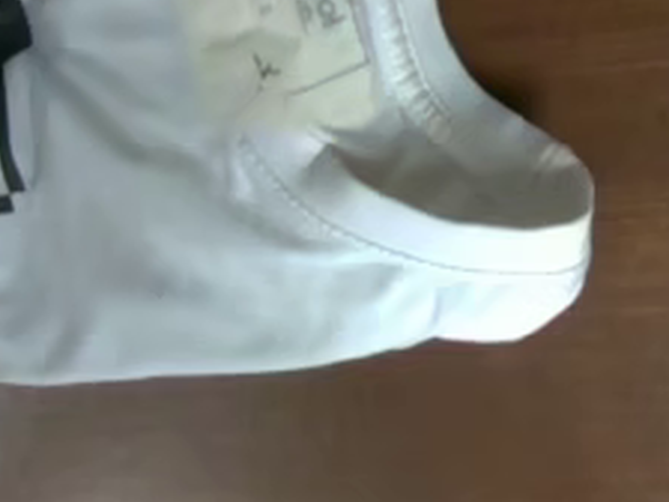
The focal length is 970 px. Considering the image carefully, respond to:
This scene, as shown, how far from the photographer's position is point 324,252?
12.17 inches

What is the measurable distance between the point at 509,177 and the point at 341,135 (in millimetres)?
53

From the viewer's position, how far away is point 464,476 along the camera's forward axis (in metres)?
0.340

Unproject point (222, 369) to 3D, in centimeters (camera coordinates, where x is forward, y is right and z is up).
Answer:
(34.4, -3.7, -4.1)

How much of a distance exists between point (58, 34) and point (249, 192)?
78 millimetres

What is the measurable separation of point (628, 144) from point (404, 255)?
0.076m

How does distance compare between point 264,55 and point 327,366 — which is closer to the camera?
point 264,55

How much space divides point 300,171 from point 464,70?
59mm

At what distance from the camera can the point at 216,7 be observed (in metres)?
0.303

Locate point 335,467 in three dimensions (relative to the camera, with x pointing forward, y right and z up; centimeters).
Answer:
(35.5, 0.1, -7.9)

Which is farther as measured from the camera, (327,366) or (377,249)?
(327,366)

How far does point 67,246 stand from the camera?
0.344 m

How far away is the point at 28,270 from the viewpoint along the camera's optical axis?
0.352 metres

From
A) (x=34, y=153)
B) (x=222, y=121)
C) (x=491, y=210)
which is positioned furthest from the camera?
(x=34, y=153)

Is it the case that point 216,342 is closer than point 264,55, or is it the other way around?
point 264,55

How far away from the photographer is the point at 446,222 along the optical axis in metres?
0.284

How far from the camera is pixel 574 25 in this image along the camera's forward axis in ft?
0.923

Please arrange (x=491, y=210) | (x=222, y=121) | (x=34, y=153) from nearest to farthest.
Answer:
(x=491, y=210), (x=222, y=121), (x=34, y=153)

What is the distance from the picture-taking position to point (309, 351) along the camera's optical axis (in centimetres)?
32.4

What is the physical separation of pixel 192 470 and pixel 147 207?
0.106 metres

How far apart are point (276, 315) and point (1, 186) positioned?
0.101 meters

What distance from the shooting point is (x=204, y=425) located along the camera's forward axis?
1.201 feet

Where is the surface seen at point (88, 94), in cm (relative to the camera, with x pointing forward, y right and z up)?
(32.9, -7.6, 4.9)
